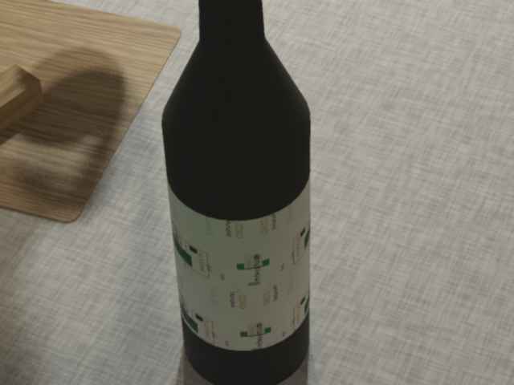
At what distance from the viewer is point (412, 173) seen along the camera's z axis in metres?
0.95

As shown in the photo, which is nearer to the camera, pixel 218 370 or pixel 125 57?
pixel 218 370

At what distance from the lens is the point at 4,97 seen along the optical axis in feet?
3.21

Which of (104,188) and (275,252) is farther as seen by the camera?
(104,188)

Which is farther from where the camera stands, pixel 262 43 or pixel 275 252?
pixel 275 252

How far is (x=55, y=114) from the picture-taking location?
3.268 feet

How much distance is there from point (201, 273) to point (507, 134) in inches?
11.90

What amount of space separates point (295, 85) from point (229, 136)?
4.9 cm

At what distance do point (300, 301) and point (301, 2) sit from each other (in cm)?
34.3

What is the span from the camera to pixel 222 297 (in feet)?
2.53

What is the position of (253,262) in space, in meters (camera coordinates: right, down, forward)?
(-0.002, 0.037, 0.749)

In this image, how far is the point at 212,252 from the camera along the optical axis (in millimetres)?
746

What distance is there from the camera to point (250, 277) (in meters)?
0.76

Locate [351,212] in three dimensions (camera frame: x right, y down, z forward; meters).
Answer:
(0.062, 0.013, 0.928)

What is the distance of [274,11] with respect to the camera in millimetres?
1068

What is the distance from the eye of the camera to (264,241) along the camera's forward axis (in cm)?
73.9

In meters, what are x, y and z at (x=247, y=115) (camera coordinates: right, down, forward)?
(-0.004, -0.037, 0.686)

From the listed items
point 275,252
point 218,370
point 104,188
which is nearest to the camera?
point 275,252

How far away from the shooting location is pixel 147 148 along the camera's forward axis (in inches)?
38.27

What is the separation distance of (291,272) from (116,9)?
0.38m

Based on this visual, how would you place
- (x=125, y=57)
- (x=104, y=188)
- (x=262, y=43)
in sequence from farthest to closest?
1. (x=125, y=57)
2. (x=104, y=188)
3. (x=262, y=43)

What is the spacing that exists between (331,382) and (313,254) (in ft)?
0.33

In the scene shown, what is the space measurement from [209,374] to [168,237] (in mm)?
118
